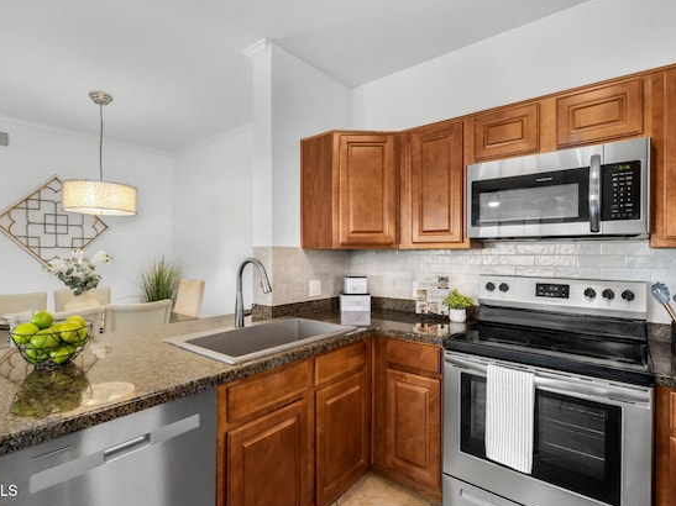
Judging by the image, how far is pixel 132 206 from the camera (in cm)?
293

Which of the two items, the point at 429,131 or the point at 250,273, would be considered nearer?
the point at 429,131

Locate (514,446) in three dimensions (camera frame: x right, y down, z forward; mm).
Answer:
(739, 811, 1556)

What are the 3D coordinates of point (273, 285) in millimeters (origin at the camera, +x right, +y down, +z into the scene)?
(-405, 204, 2250)

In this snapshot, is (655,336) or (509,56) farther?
(509,56)

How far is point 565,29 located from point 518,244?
4.00ft

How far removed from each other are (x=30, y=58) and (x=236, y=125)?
1.79 metres

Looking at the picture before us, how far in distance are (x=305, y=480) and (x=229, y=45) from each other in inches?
99.5

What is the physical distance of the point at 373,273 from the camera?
8.99 ft

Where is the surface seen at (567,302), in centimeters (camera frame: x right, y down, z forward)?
(119, 26, 193)

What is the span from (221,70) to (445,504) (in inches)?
120

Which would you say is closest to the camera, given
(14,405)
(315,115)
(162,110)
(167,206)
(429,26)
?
(14,405)

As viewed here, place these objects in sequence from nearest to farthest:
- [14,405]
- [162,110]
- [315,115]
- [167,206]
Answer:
[14,405], [315,115], [162,110], [167,206]

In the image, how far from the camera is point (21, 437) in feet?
2.62

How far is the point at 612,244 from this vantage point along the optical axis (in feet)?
6.17

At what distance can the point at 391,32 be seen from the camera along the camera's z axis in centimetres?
220

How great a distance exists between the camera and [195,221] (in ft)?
14.7

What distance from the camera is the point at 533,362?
1.52m

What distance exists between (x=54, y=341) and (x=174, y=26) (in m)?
1.86

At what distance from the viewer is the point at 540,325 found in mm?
1972

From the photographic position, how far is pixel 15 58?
2403mm

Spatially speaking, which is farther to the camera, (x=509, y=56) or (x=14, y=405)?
(x=509, y=56)

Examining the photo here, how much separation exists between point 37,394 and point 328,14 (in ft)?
7.09
